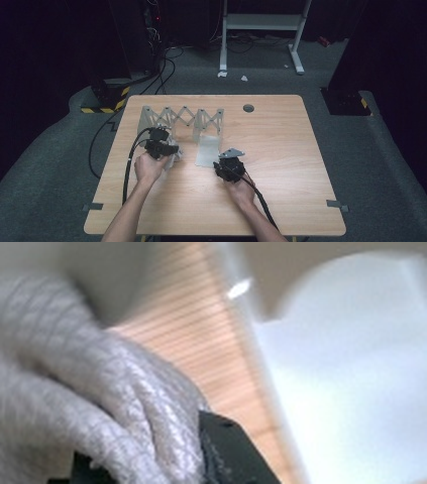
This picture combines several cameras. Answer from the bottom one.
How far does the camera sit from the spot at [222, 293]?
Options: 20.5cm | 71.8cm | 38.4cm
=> 20.5cm
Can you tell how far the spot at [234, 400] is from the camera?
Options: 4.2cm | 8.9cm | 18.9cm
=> 18.9cm
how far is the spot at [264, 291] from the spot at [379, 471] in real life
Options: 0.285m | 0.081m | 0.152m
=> 0.081m
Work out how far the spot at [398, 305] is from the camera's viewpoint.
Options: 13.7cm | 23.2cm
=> 23.2cm
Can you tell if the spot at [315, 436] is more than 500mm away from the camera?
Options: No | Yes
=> No
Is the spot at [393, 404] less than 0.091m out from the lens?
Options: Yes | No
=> No
